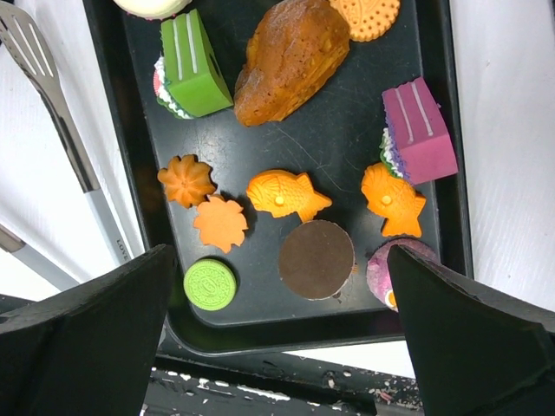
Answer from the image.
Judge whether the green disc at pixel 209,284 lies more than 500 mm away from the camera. No
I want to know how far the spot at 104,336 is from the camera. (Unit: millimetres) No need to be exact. 93 mm
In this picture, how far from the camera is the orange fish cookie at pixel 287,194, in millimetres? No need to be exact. 278 mm
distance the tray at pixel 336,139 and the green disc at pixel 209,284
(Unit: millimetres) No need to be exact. 155 mm
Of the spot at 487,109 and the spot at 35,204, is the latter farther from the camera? Yes
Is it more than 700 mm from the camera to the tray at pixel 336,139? No
